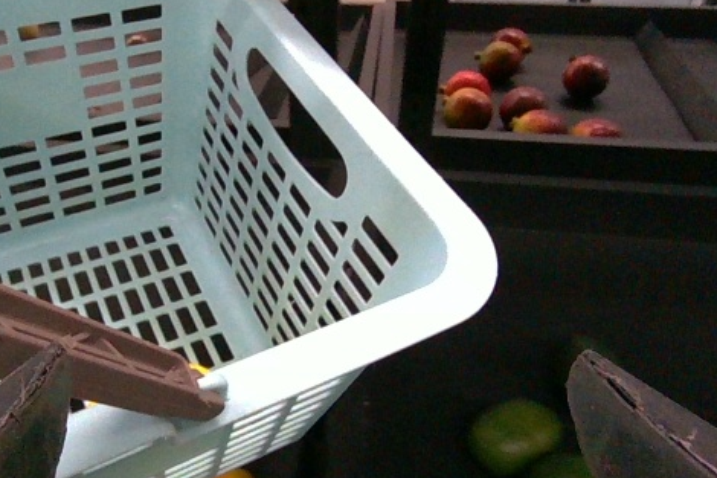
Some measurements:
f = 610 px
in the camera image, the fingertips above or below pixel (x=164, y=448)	Above.
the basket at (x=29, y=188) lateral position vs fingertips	Left 186 mm.
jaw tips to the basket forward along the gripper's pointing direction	327 mm.
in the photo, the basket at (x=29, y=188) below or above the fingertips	Above.
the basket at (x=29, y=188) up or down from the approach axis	Down.
